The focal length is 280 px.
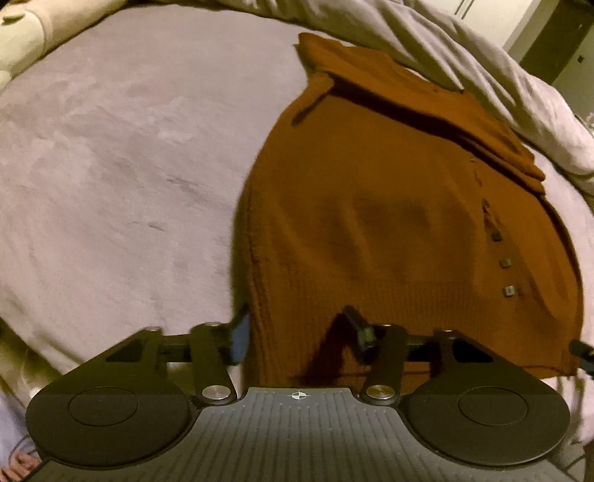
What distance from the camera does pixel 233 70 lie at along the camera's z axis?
272 mm

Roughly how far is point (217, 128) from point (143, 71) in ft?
0.500

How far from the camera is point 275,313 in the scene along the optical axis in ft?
0.444

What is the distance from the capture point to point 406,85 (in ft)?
1.177

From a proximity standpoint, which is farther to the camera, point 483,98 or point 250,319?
point 483,98

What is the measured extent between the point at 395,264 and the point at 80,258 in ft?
0.691

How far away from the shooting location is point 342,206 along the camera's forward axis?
194mm

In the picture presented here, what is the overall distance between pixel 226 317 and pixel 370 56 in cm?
45.2

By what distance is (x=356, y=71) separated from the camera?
12.75 inches

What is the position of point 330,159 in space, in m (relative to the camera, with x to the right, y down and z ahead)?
(0.026, -0.068, 0.216)

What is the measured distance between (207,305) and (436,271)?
0.519ft

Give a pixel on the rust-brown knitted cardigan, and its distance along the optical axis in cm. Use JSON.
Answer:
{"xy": [390, 230], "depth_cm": 19.5}

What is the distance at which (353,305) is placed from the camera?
15.5 cm

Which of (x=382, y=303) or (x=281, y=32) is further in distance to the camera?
(x=281, y=32)

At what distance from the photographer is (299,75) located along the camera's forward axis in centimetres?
30.0

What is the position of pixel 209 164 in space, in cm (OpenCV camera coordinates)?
(-6.5, -5.8, 19.1)

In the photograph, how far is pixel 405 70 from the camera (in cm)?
40.3

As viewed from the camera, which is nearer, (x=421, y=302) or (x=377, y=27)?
(x=421, y=302)
